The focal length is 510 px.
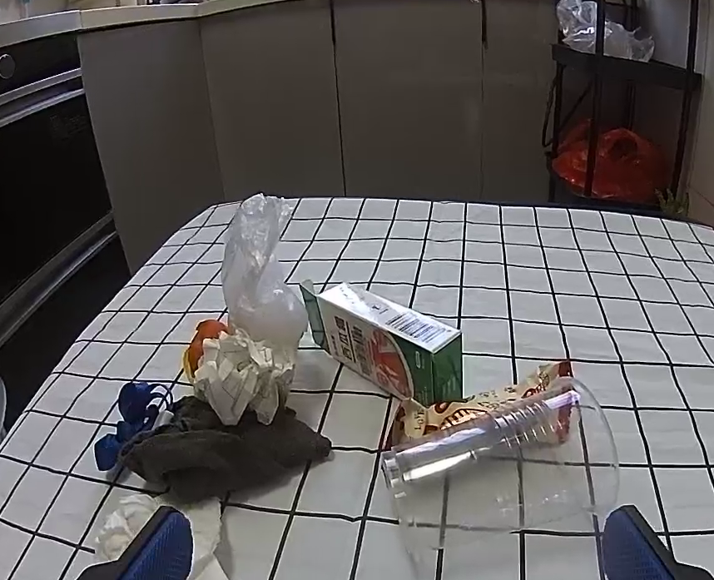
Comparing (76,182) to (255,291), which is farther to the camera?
(76,182)

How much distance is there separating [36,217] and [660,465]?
87.7 cm

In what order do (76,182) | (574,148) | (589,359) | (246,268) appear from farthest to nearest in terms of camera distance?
1. (574,148)
2. (76,182)
3. (589,359)
4. (246,268)

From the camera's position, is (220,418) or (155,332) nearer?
(220,418)

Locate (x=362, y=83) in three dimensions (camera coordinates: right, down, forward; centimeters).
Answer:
(0.6, -52.1, 121.7)

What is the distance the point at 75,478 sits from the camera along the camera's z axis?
275 millimetres

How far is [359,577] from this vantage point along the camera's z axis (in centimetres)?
20.6

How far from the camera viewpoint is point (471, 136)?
122.6cm

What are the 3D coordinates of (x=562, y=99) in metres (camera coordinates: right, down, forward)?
(0.477, -0.480, 1.113)

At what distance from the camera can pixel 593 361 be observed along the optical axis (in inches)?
12.97

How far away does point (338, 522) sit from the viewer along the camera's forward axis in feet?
0.774

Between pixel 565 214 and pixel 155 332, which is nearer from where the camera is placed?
pixel 155 332

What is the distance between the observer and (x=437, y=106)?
1.210 m

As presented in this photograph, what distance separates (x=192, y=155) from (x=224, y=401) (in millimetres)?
1120

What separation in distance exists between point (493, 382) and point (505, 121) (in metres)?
1.033

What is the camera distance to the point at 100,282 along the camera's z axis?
900mm

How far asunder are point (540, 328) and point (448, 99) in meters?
0.970

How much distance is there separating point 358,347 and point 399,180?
1060 mm

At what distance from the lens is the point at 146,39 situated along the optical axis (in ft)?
3.207

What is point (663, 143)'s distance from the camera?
86.4 centimetres

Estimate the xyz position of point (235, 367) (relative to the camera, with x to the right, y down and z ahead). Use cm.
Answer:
(-6.4, 3.9, 26.2)

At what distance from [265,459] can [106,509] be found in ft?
0.342

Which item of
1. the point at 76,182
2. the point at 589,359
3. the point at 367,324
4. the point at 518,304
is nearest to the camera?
the point at 367,324
